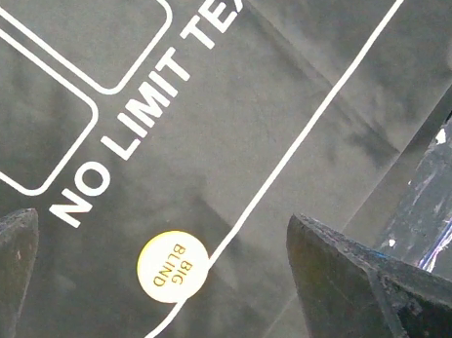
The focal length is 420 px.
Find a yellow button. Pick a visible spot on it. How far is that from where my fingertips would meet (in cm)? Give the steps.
Where the fingertips would meet: pixel (160, 220), depth ≈ 14.9 cm
Yellow button: pixel (173, 267), depth ≈ 29.4 cm
Ahead = object depth − fingertip depth = 29.4 − 14.9 = 14.5 cm
Right of the fingertips ≈ 0.7 cm
Down from the fingertips ≈ 5.0 cm
Straight-line distance = √(ahead² + right² + down²) = √(14.5² + 0.7² + 5.0²) = 15.4 cm
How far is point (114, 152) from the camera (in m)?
0.272
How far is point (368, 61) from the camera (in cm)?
31.5
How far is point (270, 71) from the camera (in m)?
0.294
